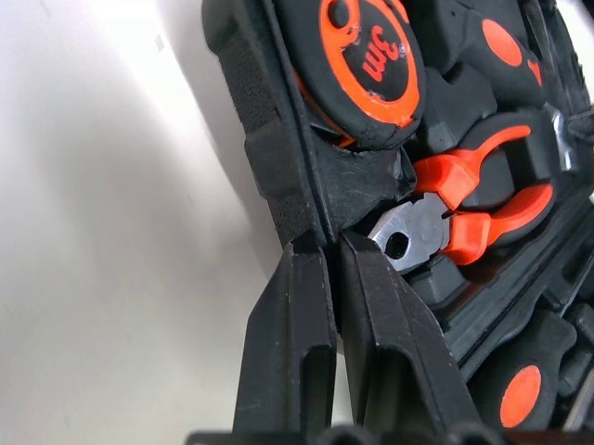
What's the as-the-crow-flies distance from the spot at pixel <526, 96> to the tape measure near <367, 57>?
9.8 centimeters
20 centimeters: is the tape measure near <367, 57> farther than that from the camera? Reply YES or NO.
NO
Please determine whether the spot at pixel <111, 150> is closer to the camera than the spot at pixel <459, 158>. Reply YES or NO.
YES
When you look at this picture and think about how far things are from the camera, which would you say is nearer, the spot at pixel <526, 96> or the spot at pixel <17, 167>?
the spot at pixel <17, 167>
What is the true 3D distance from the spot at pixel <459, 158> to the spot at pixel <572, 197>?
8.8 centimeters
